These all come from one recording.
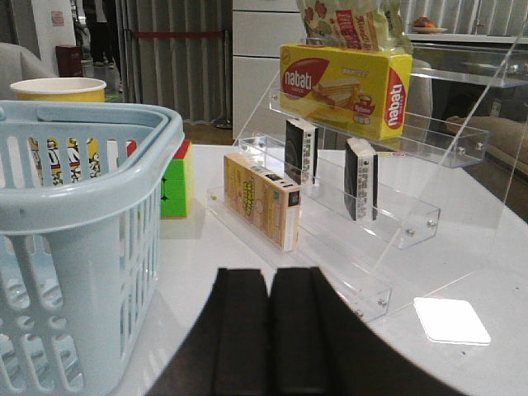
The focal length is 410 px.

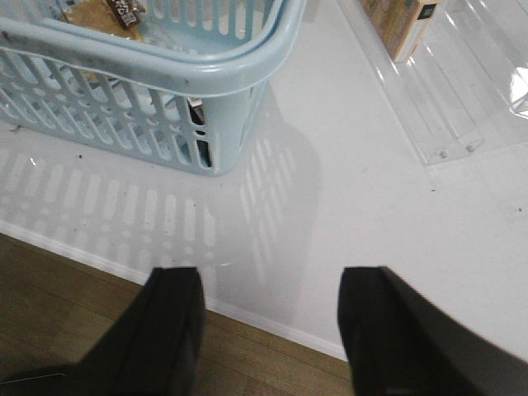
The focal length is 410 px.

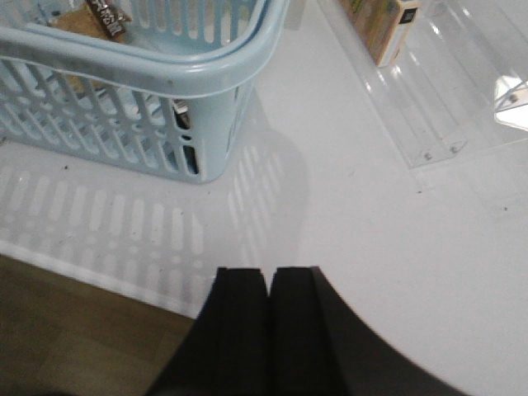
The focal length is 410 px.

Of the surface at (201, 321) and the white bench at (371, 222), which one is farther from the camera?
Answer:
the white bench at (371, 222)
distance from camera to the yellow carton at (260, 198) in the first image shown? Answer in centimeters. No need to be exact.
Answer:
51 centimeters
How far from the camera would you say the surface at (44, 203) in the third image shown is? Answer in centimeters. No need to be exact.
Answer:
39 centimeters
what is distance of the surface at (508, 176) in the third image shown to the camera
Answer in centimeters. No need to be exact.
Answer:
44 centimeters
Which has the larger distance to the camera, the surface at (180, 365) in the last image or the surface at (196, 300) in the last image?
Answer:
the surface at (196, 300) in the last image
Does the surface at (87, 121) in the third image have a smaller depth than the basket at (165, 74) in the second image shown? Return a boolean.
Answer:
false
